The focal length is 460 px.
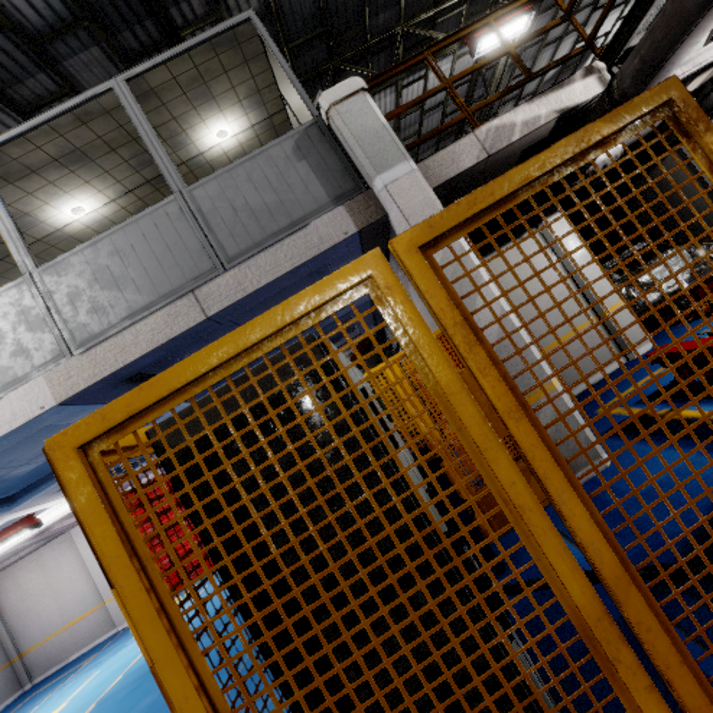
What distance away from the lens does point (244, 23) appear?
19.9 ft

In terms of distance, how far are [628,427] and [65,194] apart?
8736 millimetres

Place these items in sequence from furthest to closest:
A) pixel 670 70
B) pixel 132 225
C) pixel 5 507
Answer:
pixel 5 507 > pixel 132 225 > pixel 670 70

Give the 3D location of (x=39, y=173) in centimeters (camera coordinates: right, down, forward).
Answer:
(-443, -260, 678)

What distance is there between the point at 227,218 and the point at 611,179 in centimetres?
1015

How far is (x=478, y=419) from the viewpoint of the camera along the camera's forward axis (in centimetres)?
117

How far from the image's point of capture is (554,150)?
1.21 meters

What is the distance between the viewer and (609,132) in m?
1.20

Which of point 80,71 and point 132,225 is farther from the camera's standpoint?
point 80,71

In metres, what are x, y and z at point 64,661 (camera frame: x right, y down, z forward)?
(-9.65, 10.11, 17.21)

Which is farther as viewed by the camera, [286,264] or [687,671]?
[286,264]

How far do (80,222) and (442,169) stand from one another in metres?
6.29

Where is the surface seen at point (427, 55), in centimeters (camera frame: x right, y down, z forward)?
(95, -399, 578)

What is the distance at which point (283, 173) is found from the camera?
5.75 metres

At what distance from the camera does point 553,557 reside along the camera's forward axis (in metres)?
1.13

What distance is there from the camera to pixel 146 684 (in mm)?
8298

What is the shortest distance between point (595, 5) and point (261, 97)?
13.3 meters

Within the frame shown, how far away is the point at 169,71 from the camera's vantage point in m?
6.20

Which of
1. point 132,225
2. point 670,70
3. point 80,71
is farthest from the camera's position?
point 80,71

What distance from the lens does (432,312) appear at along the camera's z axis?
3.98 ft

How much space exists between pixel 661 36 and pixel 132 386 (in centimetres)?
731

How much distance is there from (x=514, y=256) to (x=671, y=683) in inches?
346

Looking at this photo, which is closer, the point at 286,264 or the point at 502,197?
the point at 502,197
